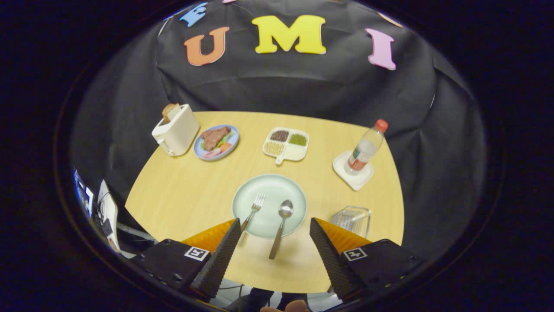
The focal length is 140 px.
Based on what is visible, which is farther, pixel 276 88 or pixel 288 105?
pixel 288 105

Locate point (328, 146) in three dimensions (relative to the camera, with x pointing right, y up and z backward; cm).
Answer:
(19.0, 5.7, -53.1)

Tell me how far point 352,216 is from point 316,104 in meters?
0.61

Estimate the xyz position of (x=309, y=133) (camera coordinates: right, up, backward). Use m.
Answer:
(0.122, 0.124, -0.586)

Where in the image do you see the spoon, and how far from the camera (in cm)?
(281, 227), 31.2 cm

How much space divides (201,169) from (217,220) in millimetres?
233

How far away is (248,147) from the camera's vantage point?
530 millimetres

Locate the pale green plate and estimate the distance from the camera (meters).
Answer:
[270, 190], 0.394 meters

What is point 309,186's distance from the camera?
40.9 centimetres

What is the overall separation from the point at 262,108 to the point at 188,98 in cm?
52.6

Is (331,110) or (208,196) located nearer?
(208,196)

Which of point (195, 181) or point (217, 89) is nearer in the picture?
point (195, 181)

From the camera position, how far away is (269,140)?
53.2 cm

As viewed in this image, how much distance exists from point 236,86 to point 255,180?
59.2 centimetres

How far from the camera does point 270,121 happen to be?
2.147 feet

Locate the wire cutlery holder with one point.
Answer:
[352,219]

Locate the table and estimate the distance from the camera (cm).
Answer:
(181,195), 37.5 cm

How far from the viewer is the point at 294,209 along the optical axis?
0.35m

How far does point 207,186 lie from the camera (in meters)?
0.41

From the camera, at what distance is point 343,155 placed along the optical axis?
48.3 cm

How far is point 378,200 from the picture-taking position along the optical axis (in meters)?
0.35
